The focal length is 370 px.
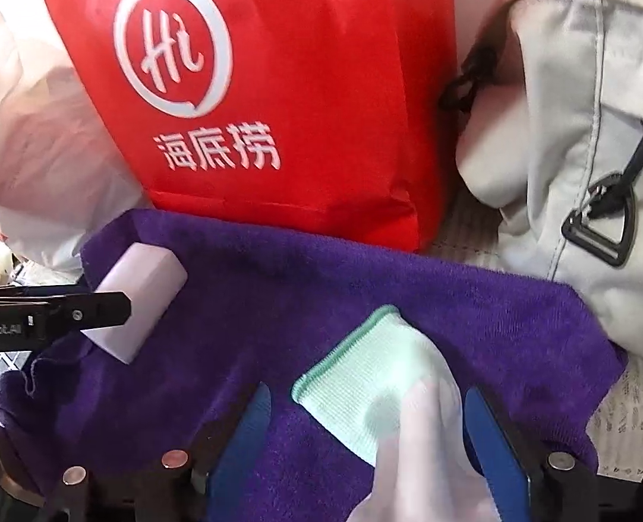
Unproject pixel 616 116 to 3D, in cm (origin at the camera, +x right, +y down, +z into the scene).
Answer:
(11.2, -6.1, 10.0)

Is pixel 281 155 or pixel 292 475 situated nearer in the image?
pixel 292 475

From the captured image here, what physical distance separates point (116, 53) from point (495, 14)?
204 millimetres

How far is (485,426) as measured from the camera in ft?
0.28

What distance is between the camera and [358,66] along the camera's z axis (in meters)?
0.13

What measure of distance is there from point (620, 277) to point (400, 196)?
112 mm

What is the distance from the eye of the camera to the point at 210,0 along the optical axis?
12.6 centimetres

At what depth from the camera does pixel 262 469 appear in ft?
0.50

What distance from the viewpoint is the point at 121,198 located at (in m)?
0.29

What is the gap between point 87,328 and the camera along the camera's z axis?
0.547ft

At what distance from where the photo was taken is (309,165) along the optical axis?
0.18 meters

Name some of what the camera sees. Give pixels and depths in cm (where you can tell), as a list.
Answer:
- block [138, 299]: 22.1 cm
- mint-green cuff [391, 412]

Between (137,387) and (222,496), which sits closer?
(222,496)

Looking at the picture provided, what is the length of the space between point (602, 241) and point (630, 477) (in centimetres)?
11.6

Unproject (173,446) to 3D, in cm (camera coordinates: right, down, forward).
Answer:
(-8.5, 9.9, 17.2)

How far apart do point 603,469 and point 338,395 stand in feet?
0.45

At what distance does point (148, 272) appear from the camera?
0.754 feet

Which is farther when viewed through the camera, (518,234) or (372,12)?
(518,234)
